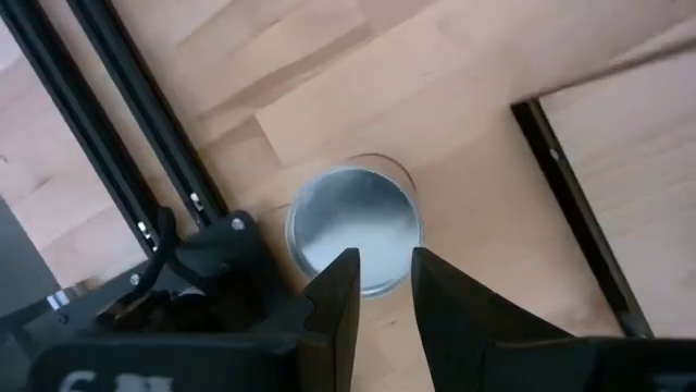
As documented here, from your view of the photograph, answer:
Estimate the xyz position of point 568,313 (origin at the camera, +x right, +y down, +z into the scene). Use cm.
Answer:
(16.5, 8.6, 26.5)

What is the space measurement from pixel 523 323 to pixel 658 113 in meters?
0.202

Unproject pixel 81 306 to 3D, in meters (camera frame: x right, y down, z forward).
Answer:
(-0.234, 0.093, 0.302)

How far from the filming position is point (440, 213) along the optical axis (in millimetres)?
263

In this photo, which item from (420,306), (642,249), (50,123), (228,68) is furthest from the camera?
(50,123)

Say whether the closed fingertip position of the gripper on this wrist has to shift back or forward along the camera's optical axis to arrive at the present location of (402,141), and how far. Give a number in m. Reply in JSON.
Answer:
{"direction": "forward", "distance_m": 0.148}

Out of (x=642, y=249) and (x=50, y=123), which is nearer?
(x=642, y=249)

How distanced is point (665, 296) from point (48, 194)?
47.1 cm

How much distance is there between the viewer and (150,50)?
0.272 metres

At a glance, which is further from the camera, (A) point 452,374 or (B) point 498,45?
(B) point 498,45

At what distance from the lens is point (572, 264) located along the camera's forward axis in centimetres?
25.7

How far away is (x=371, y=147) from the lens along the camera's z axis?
262 millimetres

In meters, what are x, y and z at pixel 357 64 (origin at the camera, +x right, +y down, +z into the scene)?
(0.004, -0.096, 0.252)

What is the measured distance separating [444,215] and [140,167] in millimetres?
247

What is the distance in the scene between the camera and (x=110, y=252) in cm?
31.0

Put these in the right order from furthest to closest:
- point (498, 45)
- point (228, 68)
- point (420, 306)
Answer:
point (228, 68) > point (498, 45) > point (420, 306)

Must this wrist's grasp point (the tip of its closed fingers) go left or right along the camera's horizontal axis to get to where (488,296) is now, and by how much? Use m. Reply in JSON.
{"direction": "right", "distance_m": 0.018}

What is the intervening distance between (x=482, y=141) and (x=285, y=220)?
16.0cm

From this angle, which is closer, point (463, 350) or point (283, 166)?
point (463, 350)

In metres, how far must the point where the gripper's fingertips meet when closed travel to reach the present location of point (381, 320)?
0.195

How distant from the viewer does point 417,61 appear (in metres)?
0.246

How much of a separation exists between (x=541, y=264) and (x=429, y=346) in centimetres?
21.2

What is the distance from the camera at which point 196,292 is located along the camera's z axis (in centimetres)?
25.4

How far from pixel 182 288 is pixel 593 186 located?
282mm

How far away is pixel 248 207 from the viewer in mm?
285

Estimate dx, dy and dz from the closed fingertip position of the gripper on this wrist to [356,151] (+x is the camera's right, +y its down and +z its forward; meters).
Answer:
(-0.006, -0.055, 0.154)

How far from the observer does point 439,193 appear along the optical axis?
261mm
